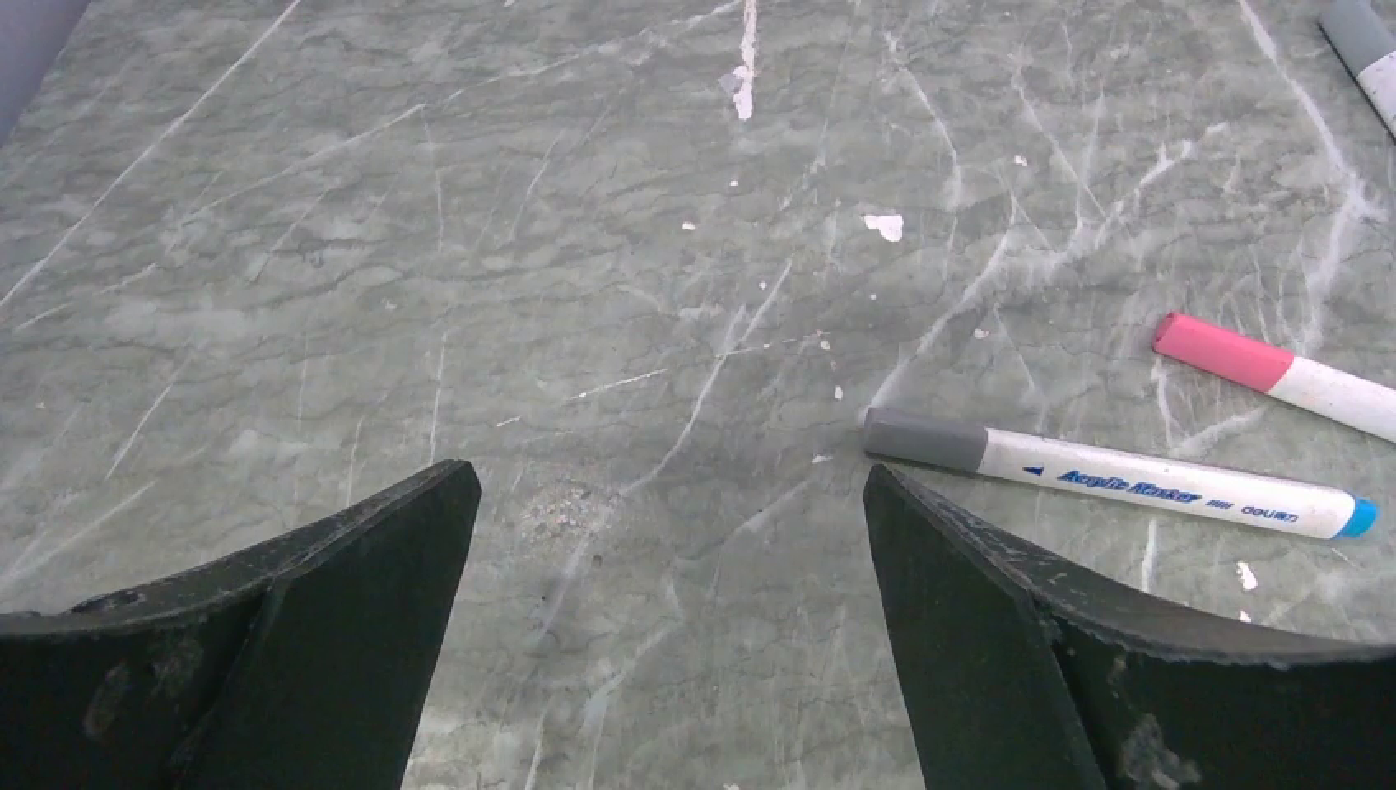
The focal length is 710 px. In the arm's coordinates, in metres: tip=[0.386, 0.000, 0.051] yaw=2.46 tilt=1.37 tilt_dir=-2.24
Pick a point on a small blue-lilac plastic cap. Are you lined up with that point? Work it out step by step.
Small blue-lilac plastic cap: at (1358, 527)
Where the gripper would land if it went straight down: (683, 541)
Gap right in the image ≈ 0.166 m
Gap up in the image ≈ -0.001 m
Image right, in the arm's axes = (cos(yaw), sin(yaw)) = (cos(2.46), sin(2.46)) = (-0.777, 0.630)
Image up, in the arm's axes = (-sin(yaw), cos(yaw)) = (-0.630, -0.777)
Move = gap right · image right + gap up · image up = 0.166 · (-0.777, 0.630) + (-0.001) · (-0.630, -0.777) = (-0.128, 0.105) m
New position = tip + move = (0.386, 0.000) + (-0.128, 0.105) = (0.258, 0.105) m
Length of the move = √((-0.128)² + 0.105²) = 0.166 m
Lined up (within 0.02 m)? 0.166 ≥ 0.02, so no
